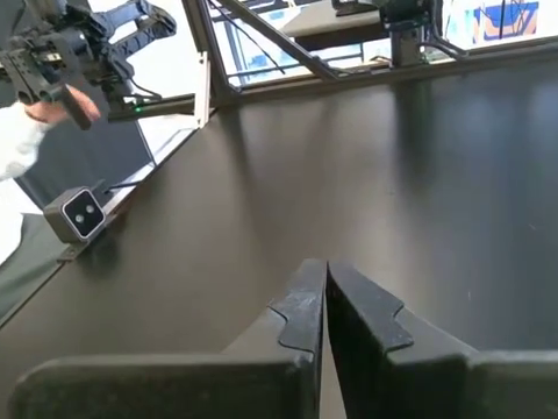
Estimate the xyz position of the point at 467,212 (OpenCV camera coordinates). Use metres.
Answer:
(0.159, 0.002, 0.313)

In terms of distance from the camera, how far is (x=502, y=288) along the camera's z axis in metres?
0.241

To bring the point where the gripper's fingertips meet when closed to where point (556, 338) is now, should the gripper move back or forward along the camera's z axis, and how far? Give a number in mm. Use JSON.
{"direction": "forward", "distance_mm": 96}

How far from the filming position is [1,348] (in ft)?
0.982

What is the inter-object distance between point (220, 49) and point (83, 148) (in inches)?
32.90

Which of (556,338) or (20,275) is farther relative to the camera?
(20,275)

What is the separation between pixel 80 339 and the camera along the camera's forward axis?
0.289 metres

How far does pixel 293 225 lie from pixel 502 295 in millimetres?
179

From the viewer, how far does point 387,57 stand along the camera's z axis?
26.91 inches

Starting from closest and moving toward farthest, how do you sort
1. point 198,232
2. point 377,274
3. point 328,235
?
point 377,274
point 328,235
point 198,232

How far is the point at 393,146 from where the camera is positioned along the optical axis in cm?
44.8

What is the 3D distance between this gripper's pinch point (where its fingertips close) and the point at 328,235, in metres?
0.221

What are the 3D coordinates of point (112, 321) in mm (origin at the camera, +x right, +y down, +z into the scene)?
(-130, 88, 298)

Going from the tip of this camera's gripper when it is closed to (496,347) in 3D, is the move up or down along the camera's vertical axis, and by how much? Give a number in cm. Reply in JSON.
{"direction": "down", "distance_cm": 5.9}

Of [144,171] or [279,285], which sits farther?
[144,171]

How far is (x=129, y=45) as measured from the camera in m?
0.645

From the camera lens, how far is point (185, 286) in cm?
31.3

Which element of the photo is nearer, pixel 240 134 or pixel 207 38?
pixel 240 134

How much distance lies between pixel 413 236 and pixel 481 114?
0.264 m

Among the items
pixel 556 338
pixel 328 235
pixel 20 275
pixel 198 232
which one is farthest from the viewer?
pixel 20 275

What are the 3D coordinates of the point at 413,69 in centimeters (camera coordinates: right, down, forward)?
(23.6, -24.5, 65.5)

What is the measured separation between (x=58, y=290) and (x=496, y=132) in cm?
48.2

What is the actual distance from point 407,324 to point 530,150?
39.2 centimetres

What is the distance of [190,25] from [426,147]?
1.671 feet

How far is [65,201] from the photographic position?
39.1 centimetres

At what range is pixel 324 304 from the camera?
0.298 feet

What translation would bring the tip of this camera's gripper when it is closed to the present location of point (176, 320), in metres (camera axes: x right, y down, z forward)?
(-0.090, 0.064, 0.174)
